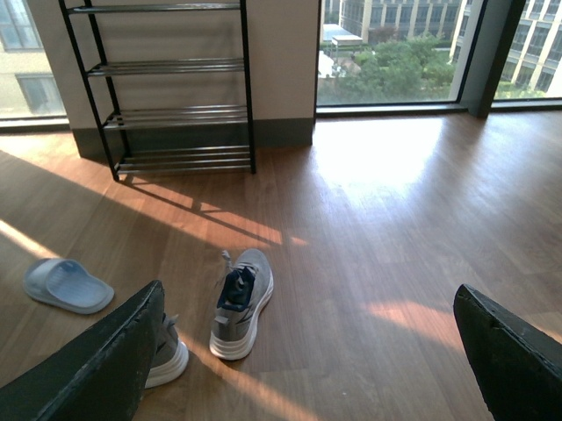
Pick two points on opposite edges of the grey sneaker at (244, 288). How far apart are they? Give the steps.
True size ≈ 23.3 cm
Opposite edges: (234, 359), (251, 249)
Size in the image = √((251 - 234)² + (359 - 249)²) = 111 px
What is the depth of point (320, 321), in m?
0.712
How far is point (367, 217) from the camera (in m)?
1.016
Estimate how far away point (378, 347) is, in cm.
66.0
